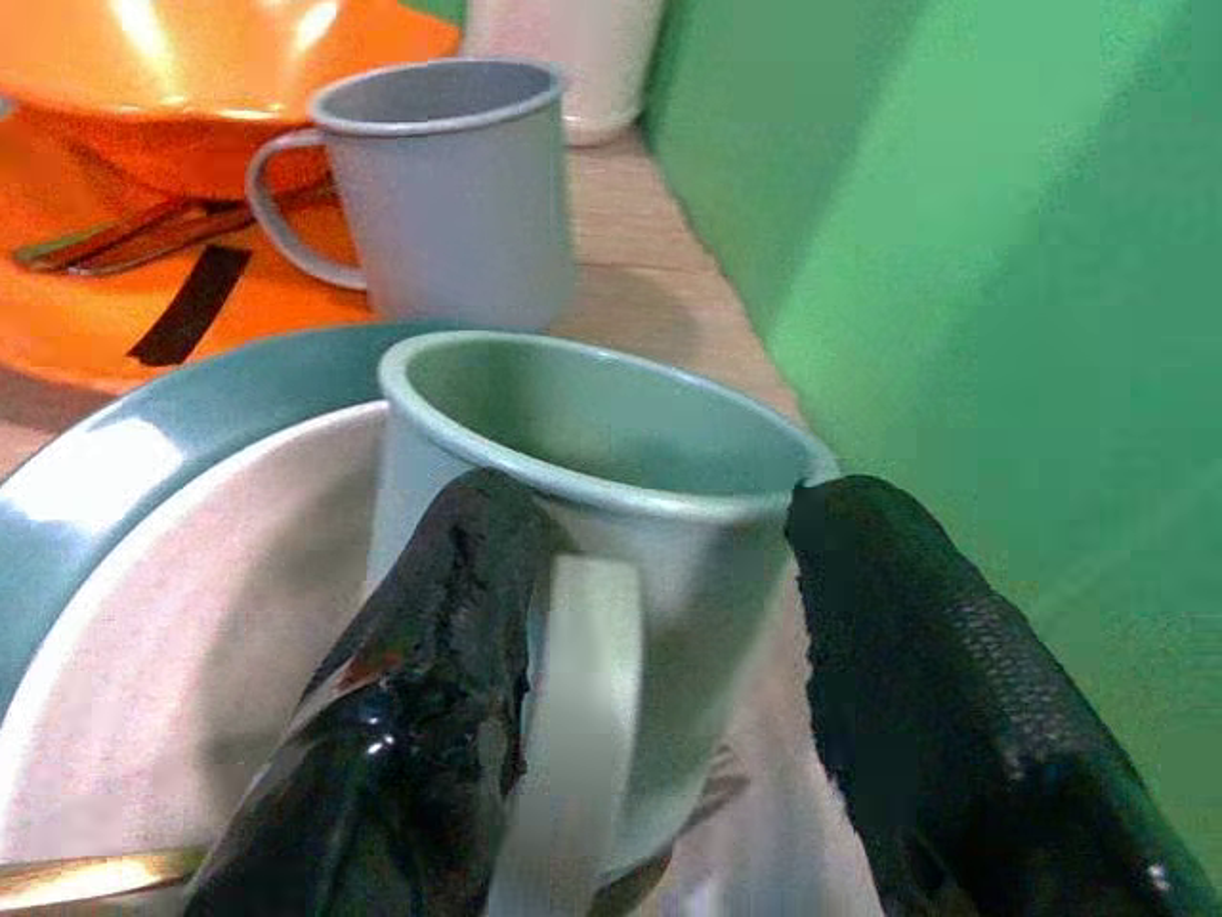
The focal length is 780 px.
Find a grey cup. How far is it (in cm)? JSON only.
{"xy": [443, 148], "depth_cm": 21.5}
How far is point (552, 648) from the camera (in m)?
0.09
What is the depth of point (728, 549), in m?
0.11
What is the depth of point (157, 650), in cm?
14.8
